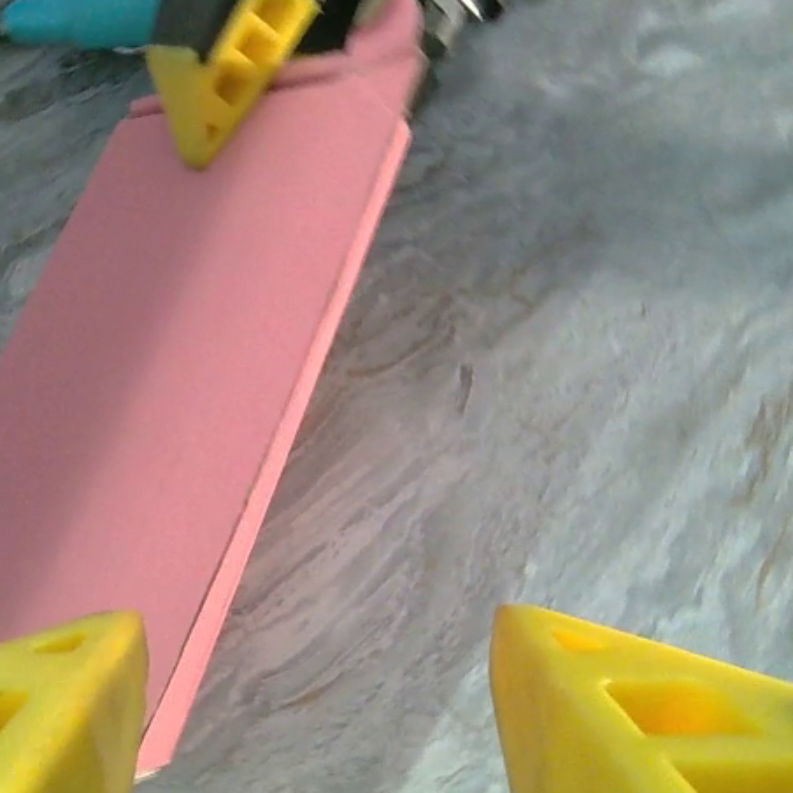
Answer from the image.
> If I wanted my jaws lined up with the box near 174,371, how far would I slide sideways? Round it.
Left by 4cm.
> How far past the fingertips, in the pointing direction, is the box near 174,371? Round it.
11cm.
